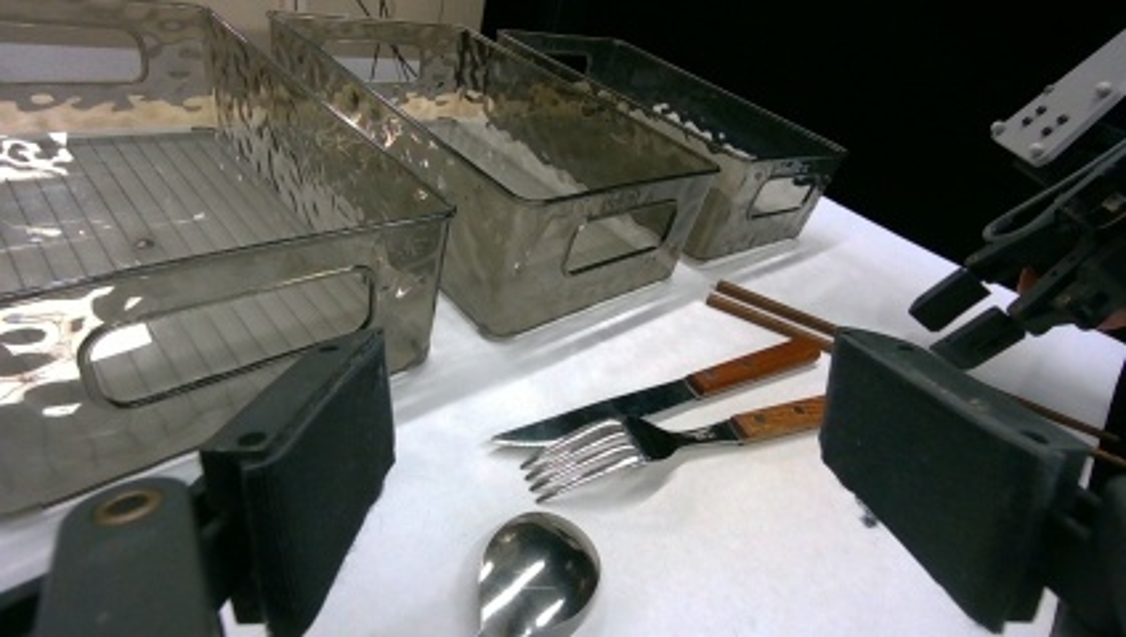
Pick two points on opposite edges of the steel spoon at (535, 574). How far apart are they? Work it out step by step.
True span ≈ 3.9 cm
Opposite edges: (479, 574), (598, 574)
Apparent span = 598 − 479 = 119 px
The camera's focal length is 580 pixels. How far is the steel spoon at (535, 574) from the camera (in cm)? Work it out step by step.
Distance from the camera = focal length × true span / apparent span = 580 × 3.9 / 119 = 19.0 cm
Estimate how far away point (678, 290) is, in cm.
36.4
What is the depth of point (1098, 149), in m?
0.279
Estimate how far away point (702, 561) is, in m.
0.210
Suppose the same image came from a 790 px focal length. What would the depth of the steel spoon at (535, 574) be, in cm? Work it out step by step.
Distance from the camera = focal length × true span / apparent span = 790 × 3.9 / 119 = 25.9 cm
